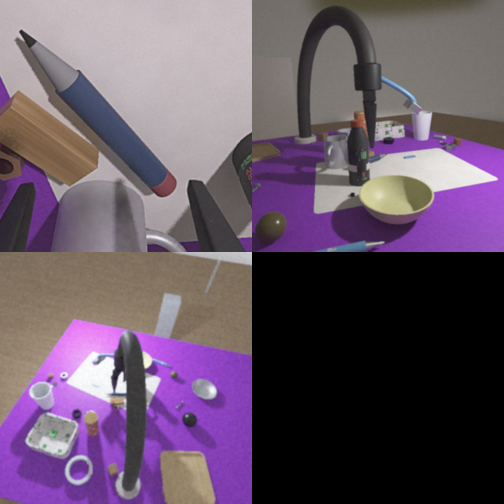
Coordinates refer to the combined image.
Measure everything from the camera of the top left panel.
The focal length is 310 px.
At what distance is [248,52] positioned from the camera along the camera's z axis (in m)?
0.170

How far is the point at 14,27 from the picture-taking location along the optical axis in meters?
0.157

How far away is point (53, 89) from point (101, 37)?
4.4 cm

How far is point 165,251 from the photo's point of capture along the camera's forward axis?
0.301 metres

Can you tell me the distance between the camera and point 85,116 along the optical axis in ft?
0.567

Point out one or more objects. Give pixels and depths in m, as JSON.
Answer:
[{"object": "marker", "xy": [103, 119], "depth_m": 0.175}, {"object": "nut", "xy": [1, 164], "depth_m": 0.216}, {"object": "block", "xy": [42, 140], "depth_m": 0.184}, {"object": "mug", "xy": [106, 230], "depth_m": 0.203}]

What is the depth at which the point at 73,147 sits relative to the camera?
19.3 cm

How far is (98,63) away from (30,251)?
22.0cm

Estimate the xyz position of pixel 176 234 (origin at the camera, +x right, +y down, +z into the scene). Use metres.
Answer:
(0.045, 0.097, 0.282)

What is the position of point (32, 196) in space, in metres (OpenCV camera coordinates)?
(-0.042, 0.032, 0.138)

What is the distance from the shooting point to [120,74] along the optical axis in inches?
6.95

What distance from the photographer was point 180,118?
19.8cm

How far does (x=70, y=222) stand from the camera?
0.697 feet
